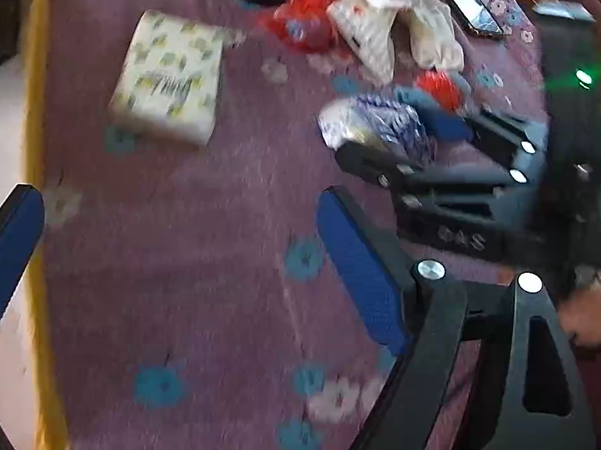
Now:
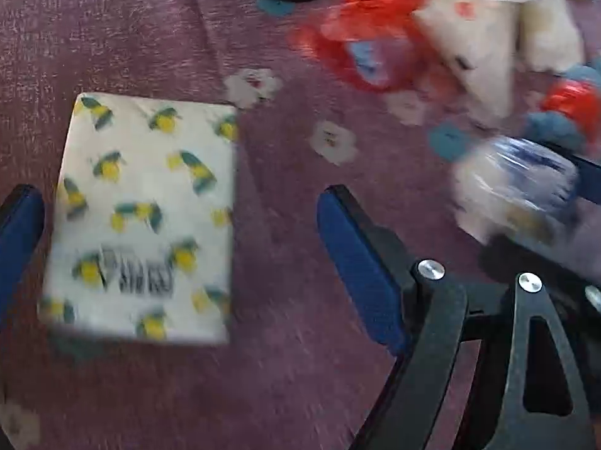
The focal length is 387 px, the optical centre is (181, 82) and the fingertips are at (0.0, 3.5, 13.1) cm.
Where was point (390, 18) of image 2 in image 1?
[313, 10]
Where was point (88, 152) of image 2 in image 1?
[151, 33]
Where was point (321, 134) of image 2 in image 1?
[267, 65]
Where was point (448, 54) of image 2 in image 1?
[347, 36]
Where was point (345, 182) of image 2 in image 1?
[280, 89]
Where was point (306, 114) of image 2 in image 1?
[260, 54]
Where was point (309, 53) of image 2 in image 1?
[265, 27]
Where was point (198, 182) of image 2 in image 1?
[204, 54]
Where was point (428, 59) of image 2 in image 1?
[337, 39]
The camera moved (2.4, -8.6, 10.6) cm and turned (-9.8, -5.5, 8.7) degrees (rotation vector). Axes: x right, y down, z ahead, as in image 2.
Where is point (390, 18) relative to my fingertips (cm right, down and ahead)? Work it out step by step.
In image 1: (313, 10)
Lens distortion: noticeable, but triangulation still works here
Without the rotation = (313, 10) rotated by (9.8, 5.5, -8.7) degrees = (345, -90)
Shift in y = -90 − 18 = -108 px
Pixels from centre = -90 − 82 = -172 px
Depth = (focal length × move down − pixels from centre × move ahead) ÷ shift = (387 × (-8.6) − (-172) × 10.6) ÷ (-108) = (-3328.2 − (-1823.2)) ÷ (-108) = -1505 ÷ (-108) = 13.9 cm
Right of the camera ≈ 8.4 cm
Down from the camera ≈ -2.6 cm
From the fingertips = (right, down, depth) − fingertips = (8.4, -2.6, 13.9) − (0.0, 3.5, 13.1) = (8.4, -6.1, 0.8) cm
Would the fingertips close on that exact spot? no
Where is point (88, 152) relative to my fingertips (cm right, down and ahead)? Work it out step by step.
In image 1: (151, 33)
Lens distortion: small
Without the rotation = (151, 33) rotated by (9.8, 5.5, -8.7) degrees = (175, -33)
Shift in y = -33 − 152 = -185 px
Pixels from centre = -33 − 82 = -115 px
Depth = (focal length × move down − pixels from centre × move ahead) ÷ shift = (387 × (-8.6) − (-115) × 10.6) ÷ (-185) = (-3328.2 − (-1219)) ÷ (-185) = -2109.2 ÷ (-185) = 11.4 cm
Right of the camera = (x − centre x) × depth ÷ focal length = (88 − 181) × 11.4 ÷ 387 = -2.7 cm
Down from the camera = (y − centre y) × depth ÷ focal length = (152 − 82) × 11.4 ÷ 387 = 2.1 cm
From the fingertips = (right, down, depth) − fingertips = (-2.7, 2.1, 11.4) − (0.0, 3.5, 13.1) = (-2.7, -1.4, -1.7) cm
Would the fingertips close on that exact spot? maybe
